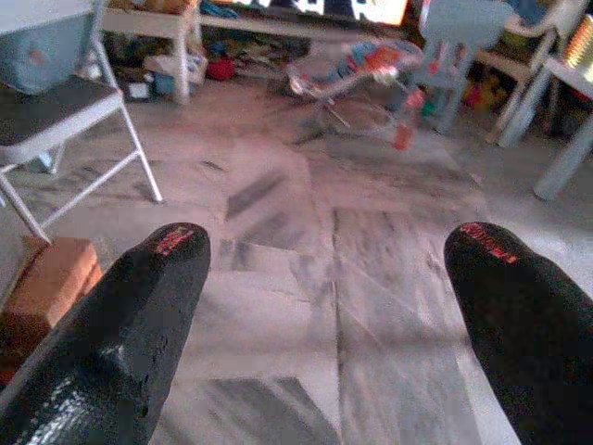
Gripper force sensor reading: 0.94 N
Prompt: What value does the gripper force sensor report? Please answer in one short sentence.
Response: The gripper force sensor reports 0.94 N.

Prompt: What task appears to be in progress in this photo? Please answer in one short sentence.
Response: No specific task is evident, as the open gripper is simply facing a room with nothing held between its fingers.

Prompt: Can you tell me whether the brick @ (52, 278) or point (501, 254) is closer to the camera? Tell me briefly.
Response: Point (501, 254).

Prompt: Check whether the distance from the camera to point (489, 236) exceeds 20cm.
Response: No

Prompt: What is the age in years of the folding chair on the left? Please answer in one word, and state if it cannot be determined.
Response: Unknown

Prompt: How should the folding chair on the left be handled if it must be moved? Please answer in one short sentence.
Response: It should be held firmly by its frame, with care taken to keep fingers clear of the folding joints.

